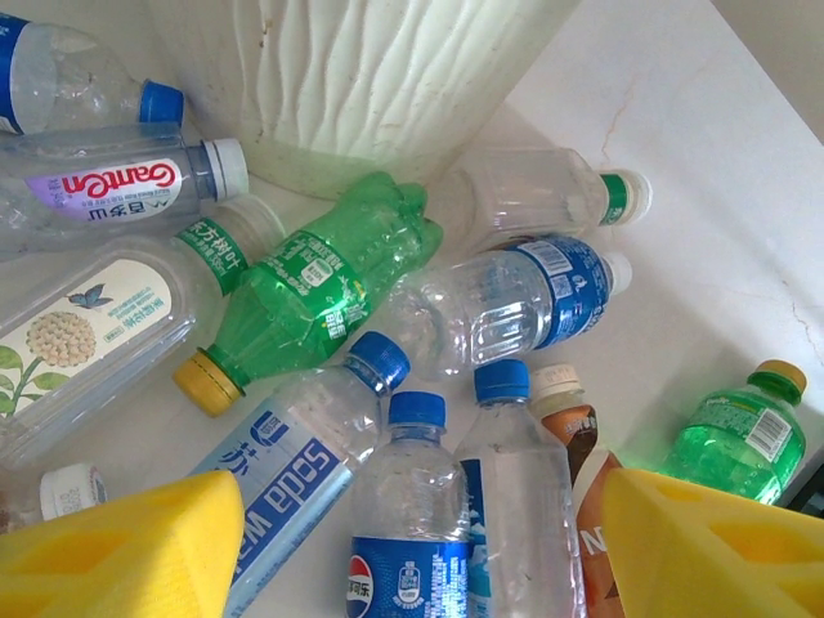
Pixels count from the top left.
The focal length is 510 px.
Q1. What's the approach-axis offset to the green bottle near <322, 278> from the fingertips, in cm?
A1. roughly 15.1 centimetres

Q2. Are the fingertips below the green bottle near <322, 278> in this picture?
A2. yes

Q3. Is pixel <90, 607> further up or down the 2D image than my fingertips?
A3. down

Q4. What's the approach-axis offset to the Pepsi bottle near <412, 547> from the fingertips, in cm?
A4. roughly 8.1 centimetres

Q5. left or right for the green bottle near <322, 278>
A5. left

